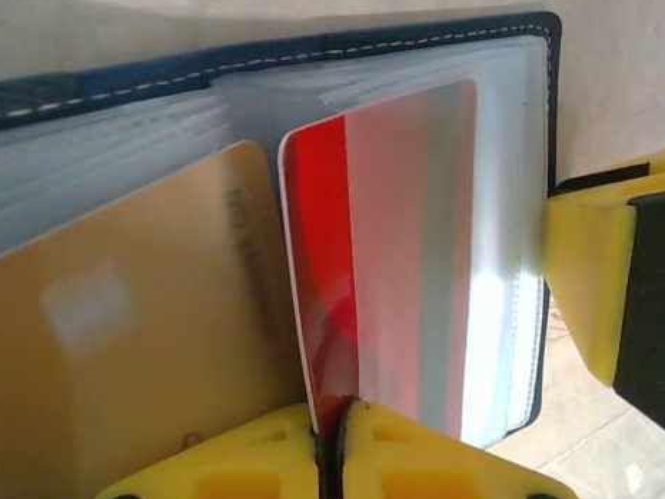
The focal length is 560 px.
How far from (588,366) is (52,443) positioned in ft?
0.302

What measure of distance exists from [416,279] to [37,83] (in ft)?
0.240

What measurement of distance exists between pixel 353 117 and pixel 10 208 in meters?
0.053

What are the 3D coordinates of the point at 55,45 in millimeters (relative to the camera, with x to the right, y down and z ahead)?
(-36, -27, 71)

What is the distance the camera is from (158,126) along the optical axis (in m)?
0.079

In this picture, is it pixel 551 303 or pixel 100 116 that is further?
pixel 551 303

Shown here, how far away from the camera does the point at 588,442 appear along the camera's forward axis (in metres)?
0.184

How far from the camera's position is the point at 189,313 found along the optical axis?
0.084 meters

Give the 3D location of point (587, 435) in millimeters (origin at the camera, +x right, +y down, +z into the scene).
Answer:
(82, 60, 182)

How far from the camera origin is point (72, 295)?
0.075 meters

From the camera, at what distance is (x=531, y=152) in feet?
0.396

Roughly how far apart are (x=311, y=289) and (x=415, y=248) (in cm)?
2.9

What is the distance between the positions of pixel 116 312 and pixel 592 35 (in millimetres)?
117

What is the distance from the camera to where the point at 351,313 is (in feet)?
0.322

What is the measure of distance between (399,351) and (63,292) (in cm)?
6.4

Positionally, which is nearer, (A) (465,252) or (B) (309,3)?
(B) (309,3)

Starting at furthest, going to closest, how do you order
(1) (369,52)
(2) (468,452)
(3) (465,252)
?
(3) (465,252), (1) (369,52), (2) (468,452)

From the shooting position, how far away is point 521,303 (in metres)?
0.134

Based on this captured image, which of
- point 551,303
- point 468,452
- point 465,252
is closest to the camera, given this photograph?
point 468,452

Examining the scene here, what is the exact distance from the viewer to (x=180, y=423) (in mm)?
87

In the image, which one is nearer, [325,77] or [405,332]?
[325,77]

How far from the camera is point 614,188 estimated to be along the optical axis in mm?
110

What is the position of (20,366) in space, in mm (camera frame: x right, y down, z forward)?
(-41, 15, 74)
